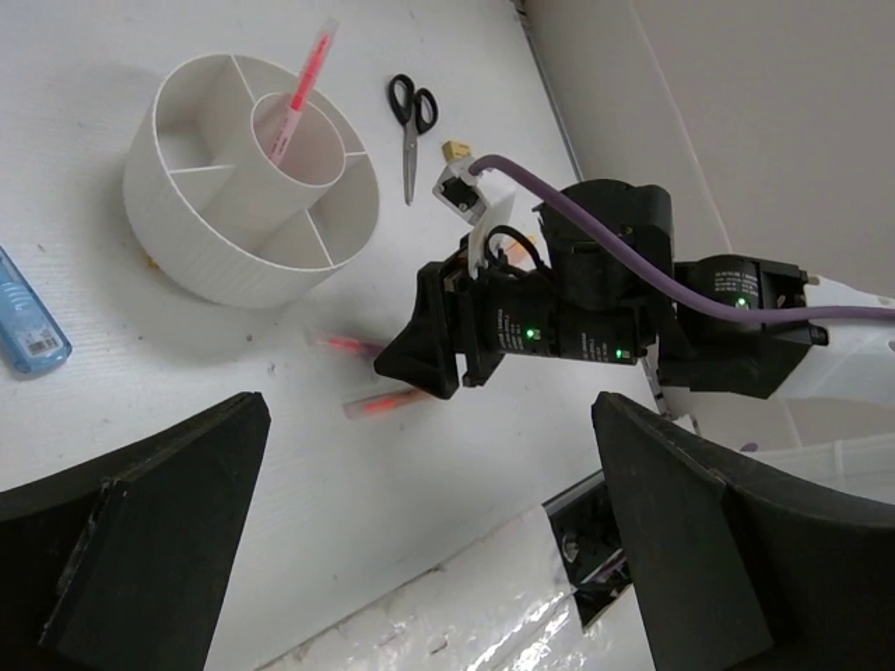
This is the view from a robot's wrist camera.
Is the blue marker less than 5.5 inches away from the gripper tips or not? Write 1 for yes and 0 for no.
0
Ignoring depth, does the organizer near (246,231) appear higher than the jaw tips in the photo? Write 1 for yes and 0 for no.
1.
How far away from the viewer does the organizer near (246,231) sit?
13.8 inches.
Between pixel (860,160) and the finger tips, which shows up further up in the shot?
Pixel (860,160).
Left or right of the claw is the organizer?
Left.
